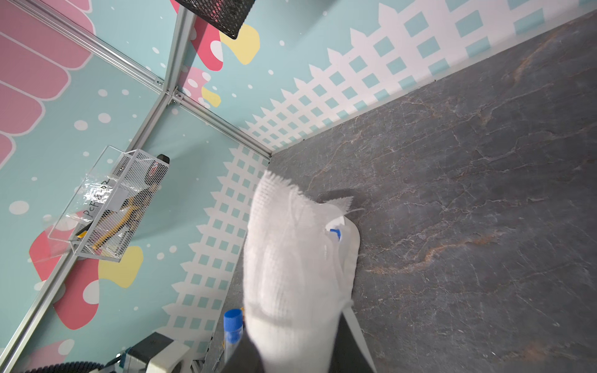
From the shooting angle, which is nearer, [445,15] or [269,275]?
[269,275]

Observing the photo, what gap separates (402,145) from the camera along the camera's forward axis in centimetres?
39.6

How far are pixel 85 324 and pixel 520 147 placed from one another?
95.6 cm

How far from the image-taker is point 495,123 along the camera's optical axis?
293mm

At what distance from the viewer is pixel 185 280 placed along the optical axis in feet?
2.274

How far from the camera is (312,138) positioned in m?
0.666

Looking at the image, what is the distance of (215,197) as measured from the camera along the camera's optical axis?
2.577ft

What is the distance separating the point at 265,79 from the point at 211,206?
46.0 centimetres

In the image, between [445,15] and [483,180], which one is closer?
[483,180]

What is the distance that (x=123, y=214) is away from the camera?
0.505 m

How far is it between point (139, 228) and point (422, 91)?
81.6cm

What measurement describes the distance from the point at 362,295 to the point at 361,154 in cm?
26.6

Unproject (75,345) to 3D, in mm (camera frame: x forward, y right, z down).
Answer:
(528, -553, 390)

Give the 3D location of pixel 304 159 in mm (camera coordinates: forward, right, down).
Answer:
(647, 34, -61)

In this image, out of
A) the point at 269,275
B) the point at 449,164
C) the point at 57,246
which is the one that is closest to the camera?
the point at 269,275

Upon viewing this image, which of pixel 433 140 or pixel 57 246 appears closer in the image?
pixel 433 140

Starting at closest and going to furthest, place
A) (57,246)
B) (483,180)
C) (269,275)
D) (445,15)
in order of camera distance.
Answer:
(269,275) → (483,180) → (445,15) → (57,246)

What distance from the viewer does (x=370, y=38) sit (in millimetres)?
412

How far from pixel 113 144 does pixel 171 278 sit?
0.424 meters

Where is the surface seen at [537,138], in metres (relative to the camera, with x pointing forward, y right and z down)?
(0.252, 0.295, -0.048)

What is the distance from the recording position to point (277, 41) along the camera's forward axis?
475 millimetres

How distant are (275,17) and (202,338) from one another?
897 millimetres

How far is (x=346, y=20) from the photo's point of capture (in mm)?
399
